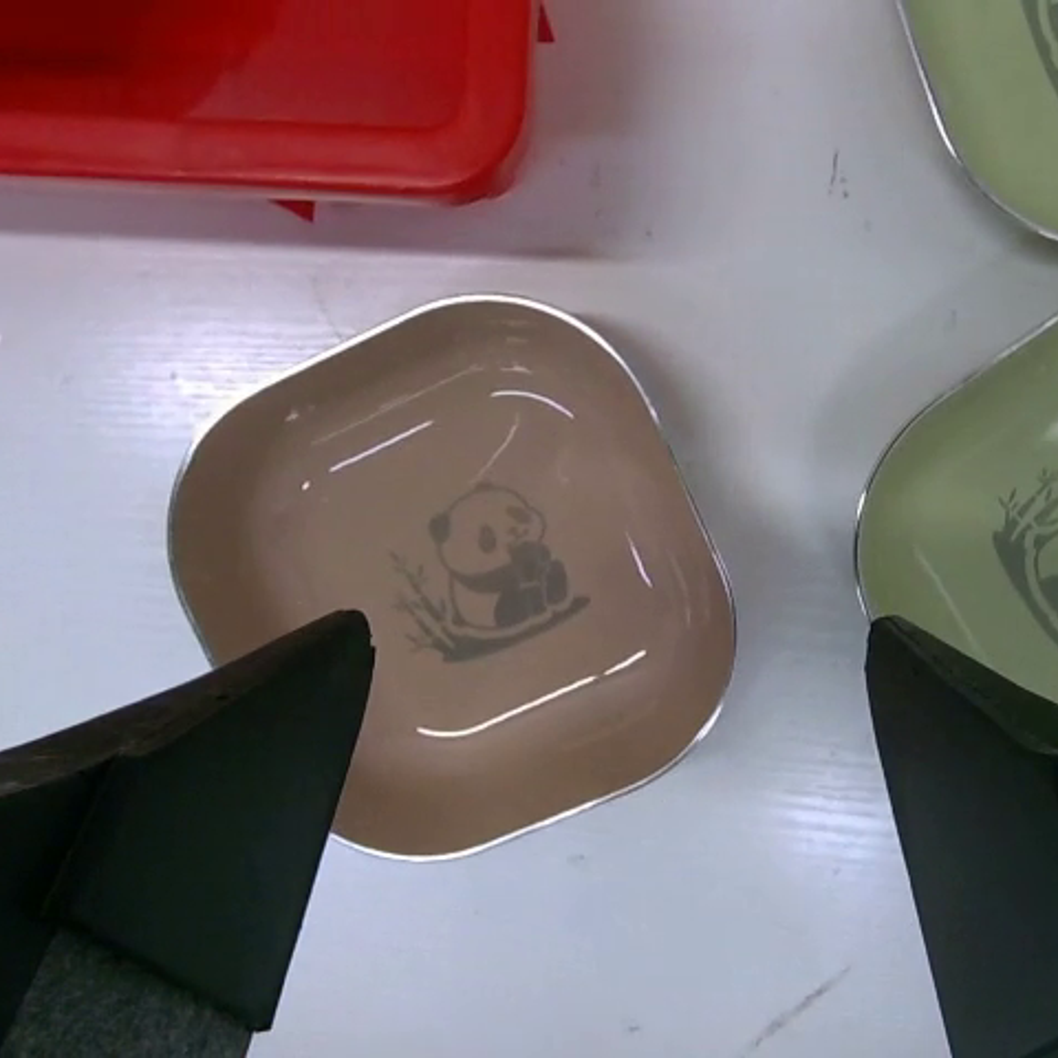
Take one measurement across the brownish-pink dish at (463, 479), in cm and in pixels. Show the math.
True size ≈ 14.4 cm
Opposite edges: (342, 348), (563, 814)
Apparent size = sqrt((563 - 342)^2 + (814 - 348)^2) = 516 px
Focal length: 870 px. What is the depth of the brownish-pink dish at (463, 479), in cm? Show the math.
Depth = focal length * true size / apparent size = 870 * 14.4 / 516 = 24.3 cm
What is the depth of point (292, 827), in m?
0.12
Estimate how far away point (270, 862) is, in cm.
11.0
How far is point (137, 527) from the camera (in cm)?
27.3
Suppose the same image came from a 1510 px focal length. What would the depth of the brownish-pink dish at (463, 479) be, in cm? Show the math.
Depth = focal length * true size / apparent size = 1510 * 14.4 / 516 = 42.1 cm
